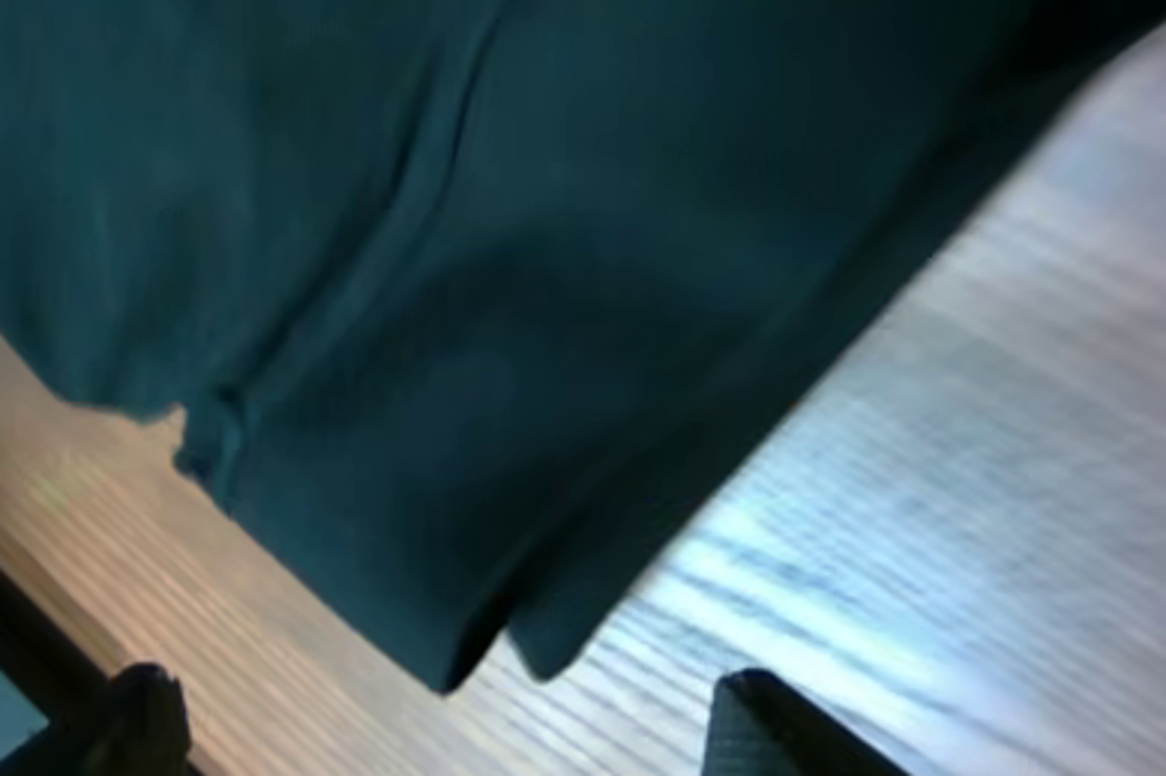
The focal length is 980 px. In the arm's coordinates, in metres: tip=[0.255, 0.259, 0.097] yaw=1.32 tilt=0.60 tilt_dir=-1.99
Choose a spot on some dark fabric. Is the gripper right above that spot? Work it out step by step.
Dark fabric: pixel (436, 145)
Going straight down, the gripper lands at: (771, 395)
Error right in the picture ≈ -0.072 m
Error up in the picture ≈ 0.040 m
Picture right, in the arm's axes = (cos(yaw), sin(yaw)) = (cos(1.32), sin(1.32)) = (0.248, 0.969)
Picture up, in the arm's axes = (-sin(yaw), cos(yaw)) = (-0.969, 0.248)
Move = error right × picture right + error up × picture up = -0.072 × (0.248, 0.969) + 0.040 × (-0.969, 0.248) = (-0.057, -0.060) m
Goal = tip + move = (0.255, 0.259) + (-0.057, -0.060) = (0.198, 0.199) m
Length of the move = √((-0.057)² + (-0.060)²) = 0.083 m
Lined up (within 0.02 m)? 0.083 ≥ 0.02, so no
